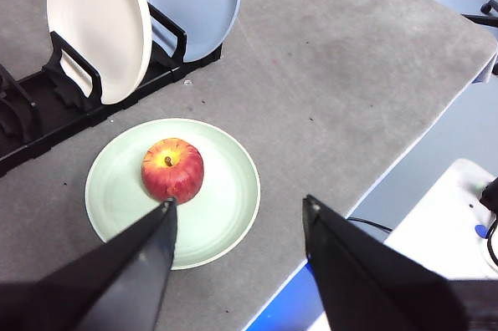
Prompt: What three-part shift, in the hand's frame, reaches the plate seen at (222,216) (inches)? Leave out the unit. Count right and down and forward as positive.
Response: (-0.9, 7.1, 10.7)

Prompt: Left/right offset of the apple seen at (172,170) with respect to the end effector (inches)? Leave out the unit. Positive means right.
Response: -2.9

Prompt: If you want to line up with the rack seen at (16,119), is it a left or a right move?
Response: left

Prompt: How far in front of the end effector tip, along its axis, is the apple seen at (172,170) (inches)? Leave out the unit.
Response: 10.4

Prompt: The rack seen at (16,119): still ahead of the fingertips after they advance 6.6 inches in the direction they face? (yes/no)
Response: yes

